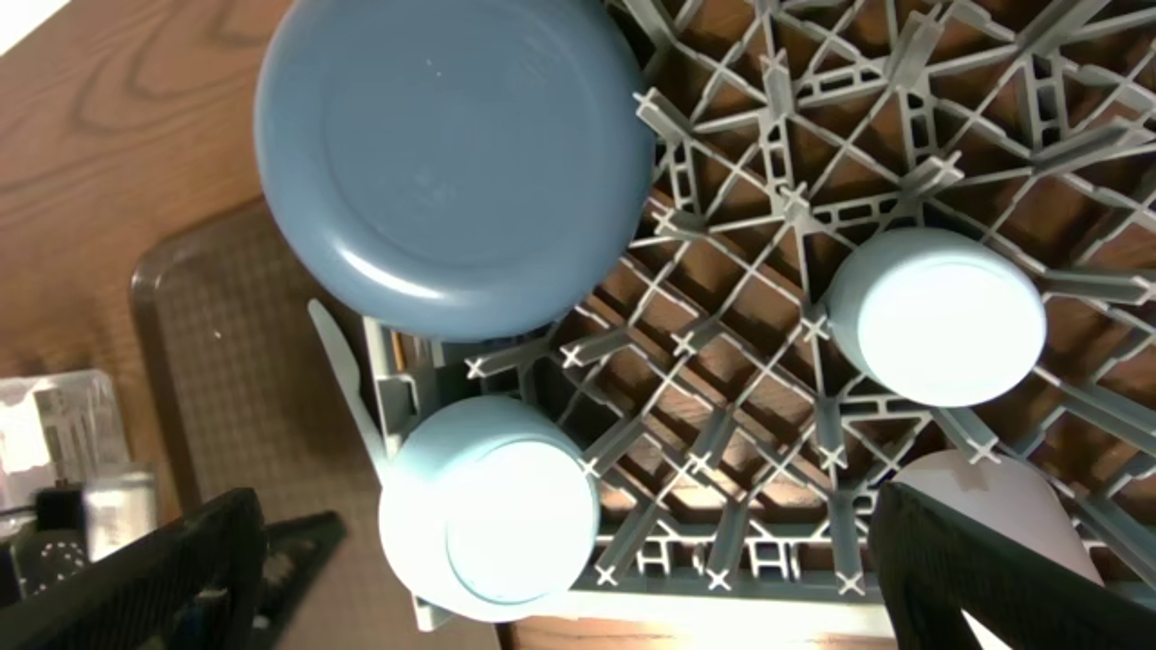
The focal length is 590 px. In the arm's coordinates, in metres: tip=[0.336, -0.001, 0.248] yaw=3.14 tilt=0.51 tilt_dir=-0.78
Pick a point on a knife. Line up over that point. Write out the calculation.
Knife: at (344, 363)
Spot straight below the gripper: (740, 354)
Error right in the picture ≈ -0.285 m
Error up in the picture ≈ -0.023 m
Picture right, in the arm's axes = (cos(yaw), sin(yaw)) = (cos(3.14), sin(3.14)) = (-1.000, 0.002)
Picture up, in the arm's axes = (-sin(yaw), cos(yaw)) = (-0.002, -1.000)
Move = error right · picture right + error up · picture up = -0.285 · (-1.000, 0.002) + (-0.023) · (-0.002, -1.000) = (0.285, 0.022) m
New position = tip + move = (0.336, -0.001) + (0.285, 0.022) = (0.621, 0.021) m
Length of the move = √(0.285² + 0.022²) = 0.286 m
Lined up to begin with (within 0.02 m)? 0.286 ≥ 0.02, so no
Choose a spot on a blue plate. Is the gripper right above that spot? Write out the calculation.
Blue plate: at (456, 143)
Spot straight below the gripper: (740, 354)
Error right in the picture ≈ -0.106 m
Error up in the picture ≈ 0.098 m
Picture right, in the arm's axes = (cos(yaw), sin(yaw)) = (cos(3.14), sin(3.14)) = (-1.000, 0.002)
Picture up, in the arm's axes = (-sin(yaw), cos(yaw)) = (-0.002, -1.000)
Move = error right · picture right + error up · picture up = -0.106 · (-1.000, 0.002) + 0.098 · (-0.002, -1.000) = (0.106, -0.098) m
New position = tip + move = (0.336, -0.001) + (0.106, -0.098) = (0.442, -0.099) m
Length of the move = √(0.106² + (-0.098)²) = 0.144 m
Lined up (within 0.02 m)? 0.144 ≥ 0.02, so no
